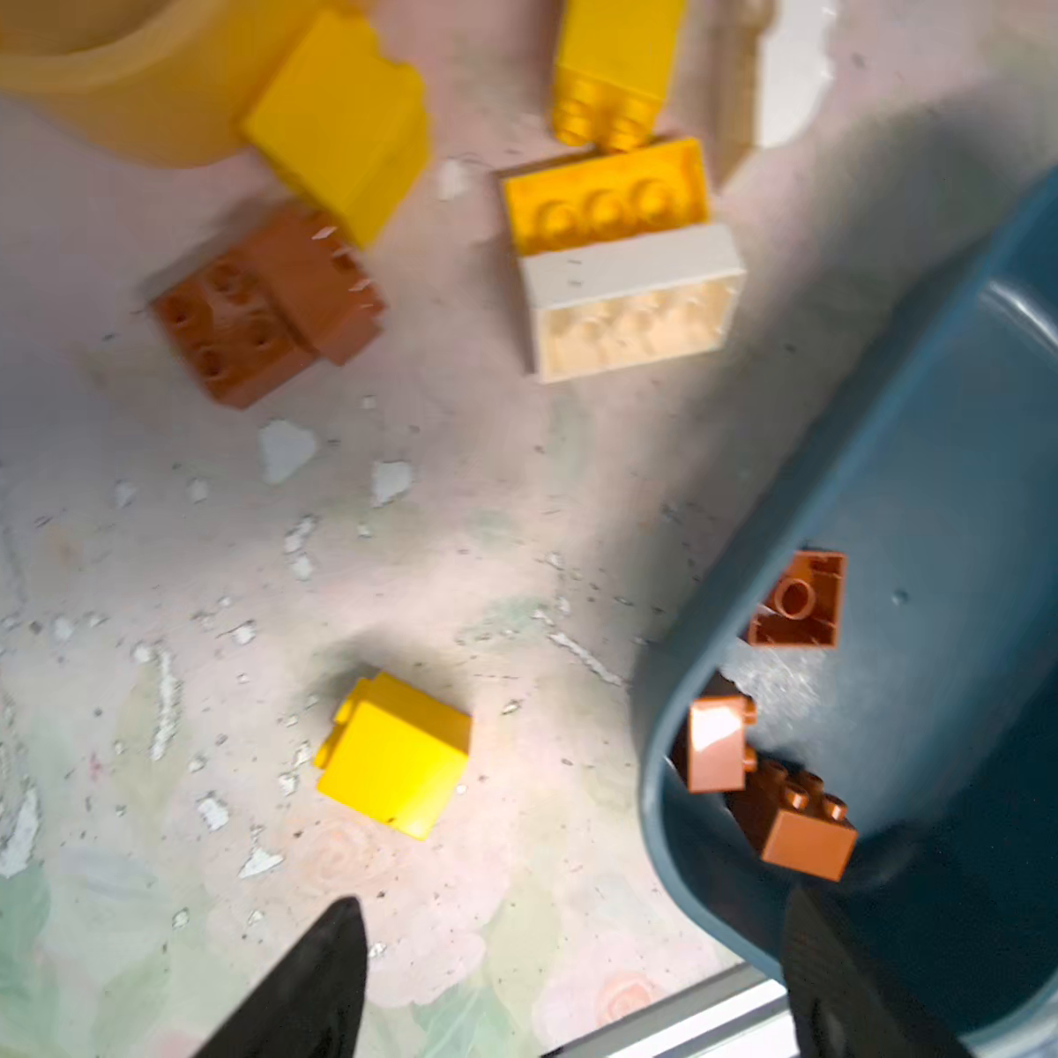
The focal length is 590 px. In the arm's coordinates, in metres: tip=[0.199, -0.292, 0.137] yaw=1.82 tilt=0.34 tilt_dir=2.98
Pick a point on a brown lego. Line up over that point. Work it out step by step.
Brown lego: pixel (792, 821)
Where the gripper would land: (520, 661)
Offset right in the image ~ 0.087 m
Offset up in the image ~ -0.043 m
Image right, in the arm's axes = (cos(yaw), sin(yaw)) = (cos(1.82), sin(1.82)) = (-0.247, 0.969)
Image up, in the arm's axes = (-sin(yaw), cos(yaw)) = (-0.969, -0.247)
Move = offset right * image right + offset up * image up = 0.087 * (-0.247, 0.969) + (-0.043) * (-0.969, -0.247) = (0.020, 0.095) m
New position = tip + move = (0.199, -0.292) + (0.020, 0.095) = (0.219, -0.197) m
Distance to move = sqrt(0.020**2 + 0.095**2) = 0.097 m
Lined up already (within 0.02 m)? 0.097 >= 0.02, so no
